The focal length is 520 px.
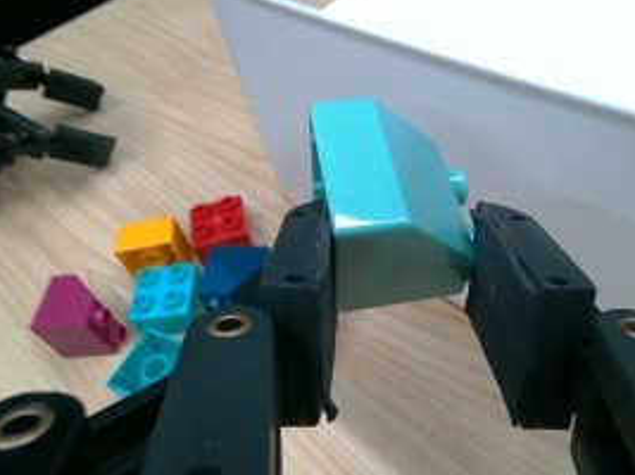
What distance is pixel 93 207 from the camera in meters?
0.358

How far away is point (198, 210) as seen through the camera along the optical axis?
1.005ft

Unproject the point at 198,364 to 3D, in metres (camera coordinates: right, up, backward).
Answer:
(-0.014, -0.015, -0.064)

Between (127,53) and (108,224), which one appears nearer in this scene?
(108,224)

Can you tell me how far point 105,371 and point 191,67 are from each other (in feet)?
0.924

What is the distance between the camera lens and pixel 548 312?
0.071 meters

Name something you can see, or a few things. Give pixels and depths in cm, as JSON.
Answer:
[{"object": "teal plastic slope-topped building brick", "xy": [391, 212], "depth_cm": 9.3}]

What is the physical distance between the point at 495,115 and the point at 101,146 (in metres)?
0.298

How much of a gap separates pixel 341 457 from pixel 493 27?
0.271 meters

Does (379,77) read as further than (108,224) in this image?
No

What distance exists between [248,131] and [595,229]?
27.8 cm

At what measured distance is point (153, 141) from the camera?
0.395m

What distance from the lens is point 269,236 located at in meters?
0.311

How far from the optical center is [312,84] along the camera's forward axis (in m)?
0.201

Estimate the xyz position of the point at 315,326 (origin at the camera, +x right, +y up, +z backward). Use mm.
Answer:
(0, -13, -75)

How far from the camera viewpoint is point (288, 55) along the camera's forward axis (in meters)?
0.198

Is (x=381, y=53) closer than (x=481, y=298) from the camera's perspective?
No

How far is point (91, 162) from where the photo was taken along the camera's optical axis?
37.3cm
